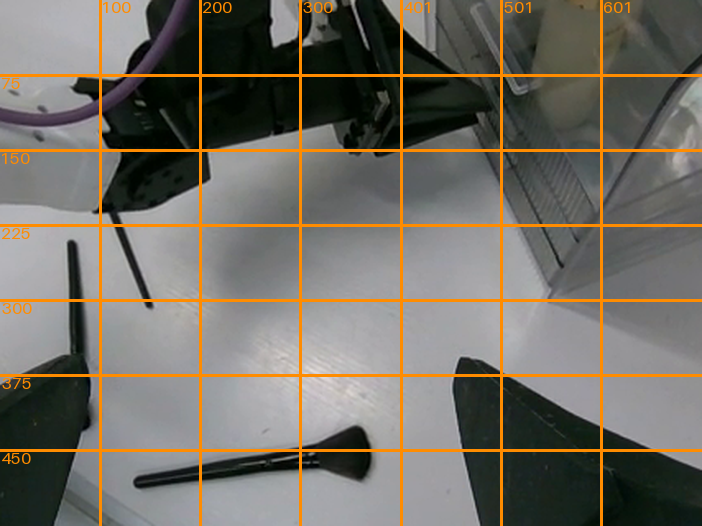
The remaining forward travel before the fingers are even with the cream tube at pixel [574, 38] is 23.8cm.
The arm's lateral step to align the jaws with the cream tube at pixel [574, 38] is 15.3cm to the right.
